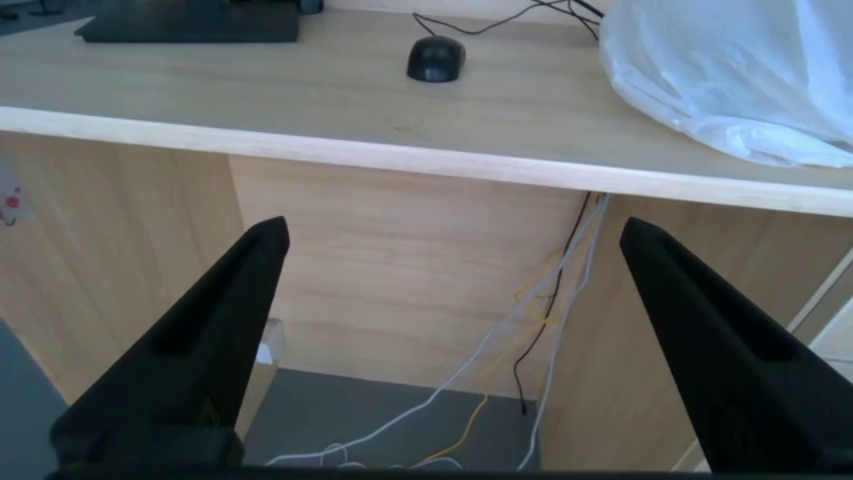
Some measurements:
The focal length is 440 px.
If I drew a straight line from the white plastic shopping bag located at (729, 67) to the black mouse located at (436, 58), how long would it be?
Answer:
22.8 centimetres.
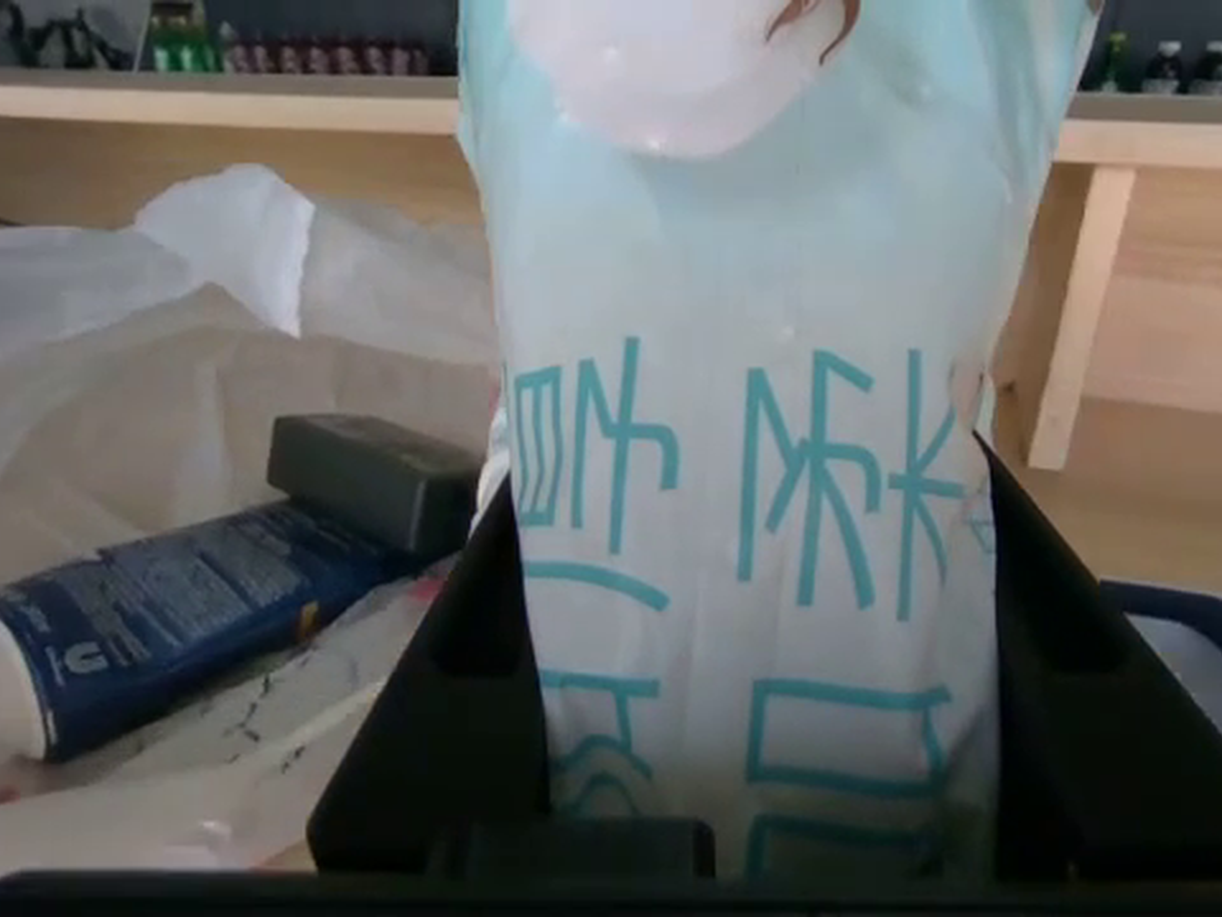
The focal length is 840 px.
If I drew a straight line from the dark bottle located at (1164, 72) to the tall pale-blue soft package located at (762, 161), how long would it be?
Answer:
184.0 centimetres.
